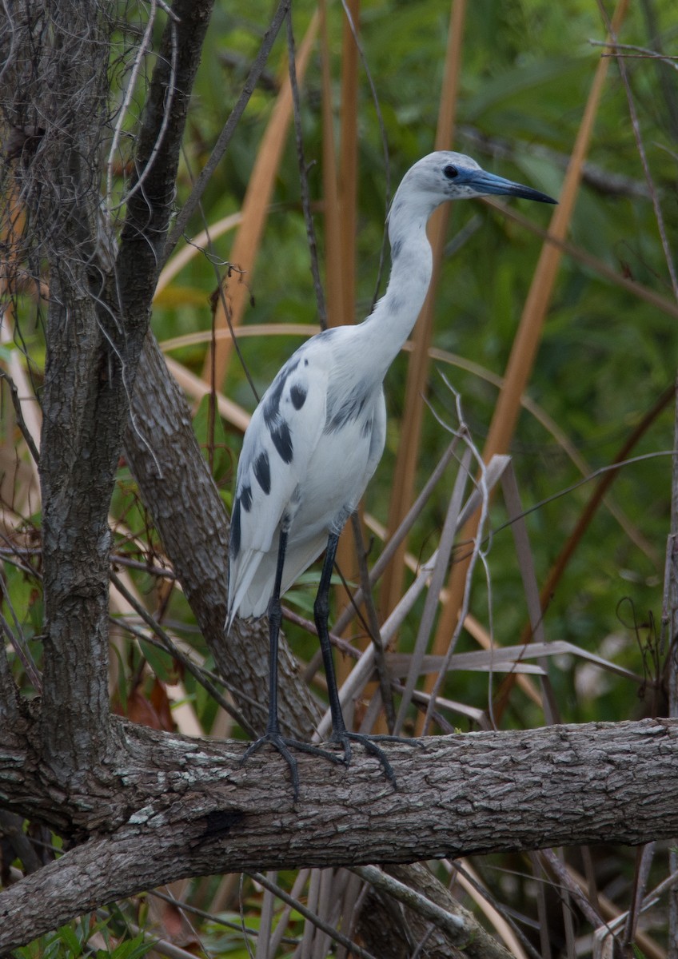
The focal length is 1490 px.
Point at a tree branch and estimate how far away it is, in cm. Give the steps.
Pixel: (202, 543)
Edge pixels: (148, 336), (292, 733)
Span in pixels = √((292 − 148)² + (733 − 336)²) = 422 px
Actual span ≈ 34.0 cm
Distance = focal length × actual span / span in pixels = 1490 × 34.0 / 422 = 120.0 cm
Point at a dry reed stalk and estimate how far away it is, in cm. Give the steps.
Pixel: (254, 215)
Edge pixels: (208, 382), (315, 13)
Span in pixels = √((315 − 208)² + (382 − 13)²) = 384 px
Actual span ≈ 36.6 cm
Distance = focal length × actual span / span in pixels = 1490 × 36.6 / 384 = 142.0 cm
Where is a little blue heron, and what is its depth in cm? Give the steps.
Pixel: (332, 438)
Edge pixels: (245, 754), (432, 155)
Span in pixels = √((432 − 245)² + (754 − 155)²) = 628 px
Actual span ≈ 49.5 cm
Distance = focal length × actual span / span in pixels = 1490 × 49.5 / 628 = 117.4 cm
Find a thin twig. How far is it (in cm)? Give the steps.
Pixel: (304, 177)
Edge pixels: (289, 13), (321, 327)
Span in pixels = √((321 − 289)² + (327 − 13)²) = 316 px
Actual span ≈ 22.9 cm
Distance = focal length × actual span / span in pixels = 1490 × 22.9 / 316 = 108.0 cm
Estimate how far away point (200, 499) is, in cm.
119.8
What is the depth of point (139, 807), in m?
0.958
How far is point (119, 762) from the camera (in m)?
0.966
